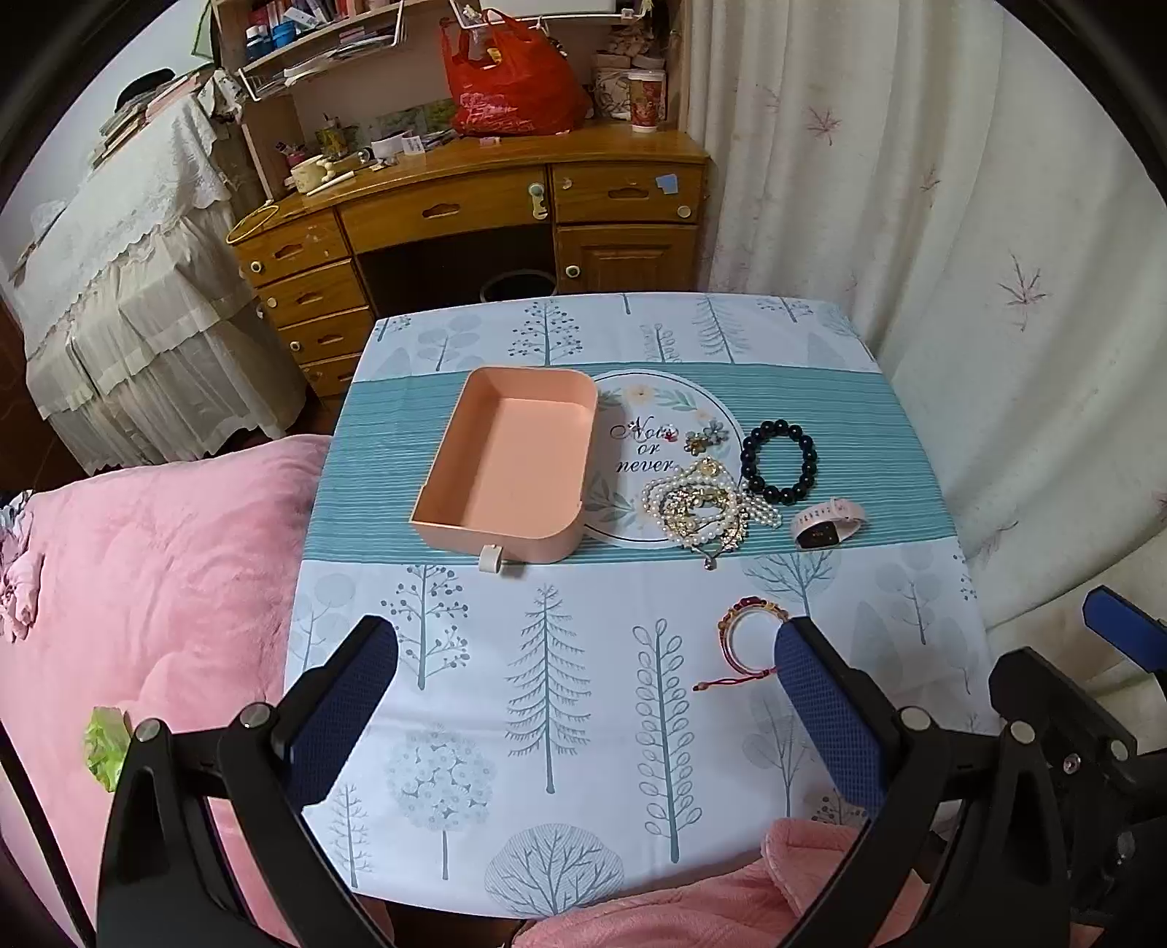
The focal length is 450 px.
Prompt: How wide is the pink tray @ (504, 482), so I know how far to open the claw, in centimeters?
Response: Approximately 13.4 centimeters.

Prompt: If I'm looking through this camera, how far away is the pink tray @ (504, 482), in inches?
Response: Approximately 15.9 inches.

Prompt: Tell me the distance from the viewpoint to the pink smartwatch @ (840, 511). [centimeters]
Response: Approximately 31.7 centimeters.

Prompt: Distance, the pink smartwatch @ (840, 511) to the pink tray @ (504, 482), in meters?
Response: Approximately 0.292 meters.

